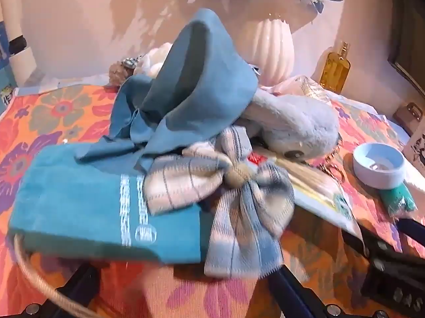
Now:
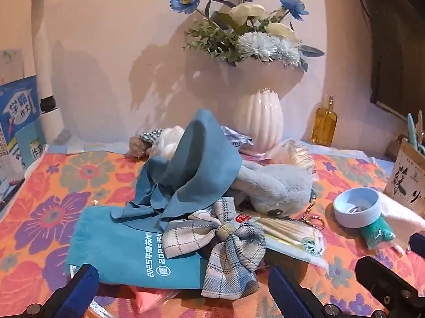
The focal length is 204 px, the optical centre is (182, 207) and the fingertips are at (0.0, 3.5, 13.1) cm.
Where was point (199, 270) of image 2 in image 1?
[198, 234]
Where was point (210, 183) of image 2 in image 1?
[216, 103]
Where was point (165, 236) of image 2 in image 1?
[148, 180]
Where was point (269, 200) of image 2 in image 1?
[291, 138]
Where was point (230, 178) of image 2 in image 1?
[243, 100]
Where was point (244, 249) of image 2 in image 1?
[267, 204]
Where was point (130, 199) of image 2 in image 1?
[105, 133]
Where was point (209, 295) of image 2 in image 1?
[216, 273]
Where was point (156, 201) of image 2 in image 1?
[138, 132]
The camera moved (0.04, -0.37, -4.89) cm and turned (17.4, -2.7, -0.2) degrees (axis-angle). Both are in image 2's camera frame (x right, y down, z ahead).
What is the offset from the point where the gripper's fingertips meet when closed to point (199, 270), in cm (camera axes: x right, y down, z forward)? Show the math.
Match in image 1: (198, 234)
Lens distortion: too large to triangulate
Depth ≈ 13.5 cm
Right of the camera ≈ 1.2 cm
Down from the camera ≈ 4.4 cm
From the fingertips = (right, down, depth) - fingertips = (1.2, 4.4, 13.5) - (0.0, 3.5, 13.1) = (1.2, 0.9, 0.4) cm
Would the fingertips close on that exact spot? yes
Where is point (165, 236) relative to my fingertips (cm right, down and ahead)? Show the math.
Match in image 1: (148, 180)
Lens distortion: small
With the camera's turn undone = (148, 180) rotated by (-17.4, 2.7, 0.2) degrees = (158, 242)
Shift in x = 158 - 165 = -7 px, too small to triangulate
Depth ≈ 15.0 cm
Right of the camera = (x - centre x) · depth / focal length = (165 - 182) · 15.0 / 204 = -1.2 cm
Down from the camera = (y - centre y) · depth / focal length = (236 - 207) · 15.0 / 204 = 2.1 cm
From the fingertips = (right, down, depth) - fingertips = (-1.2, 2.1, 15.0) - (0.0, 3.5, 13.1) = (-1.2, -1.4, 1.9) cm
Would the fingertips close on that exact spot? no
